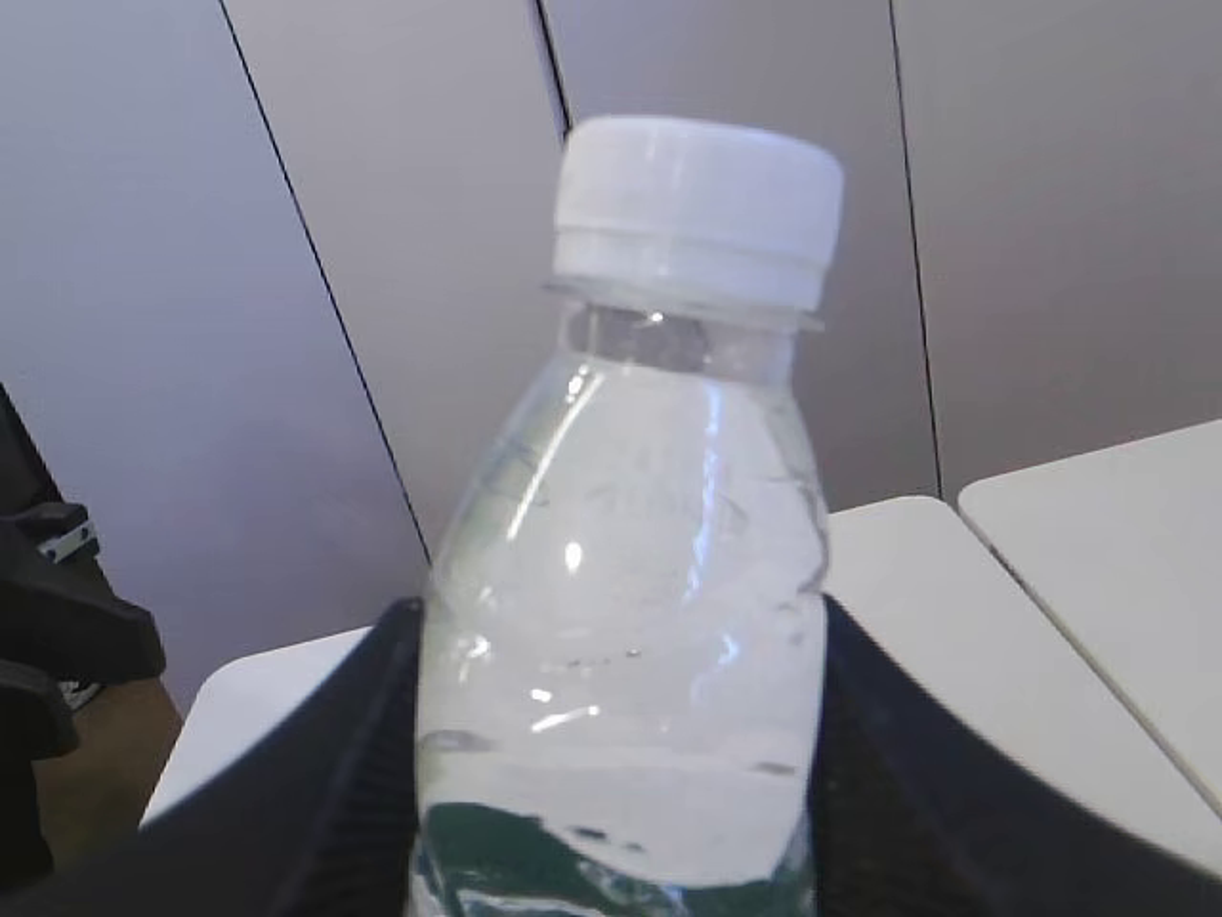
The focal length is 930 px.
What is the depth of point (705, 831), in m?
0.093
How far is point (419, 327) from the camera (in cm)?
132.7
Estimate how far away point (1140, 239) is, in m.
1.283
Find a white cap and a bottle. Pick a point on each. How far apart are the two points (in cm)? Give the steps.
White cap: at (697, 211), depth ~ 9.8 cm
Bottle: at (625, 625), depth ~ 9.4 cm
Difference in the image plane ~ 4.3 cm
Depth difference = 9.8 - 9.4 = 0.4 cm
Total distance = sqrt(difference in the image plane**2 + depth difference**2) = sqrt(4.3**2 + 0.4**2) = 4.3 cm
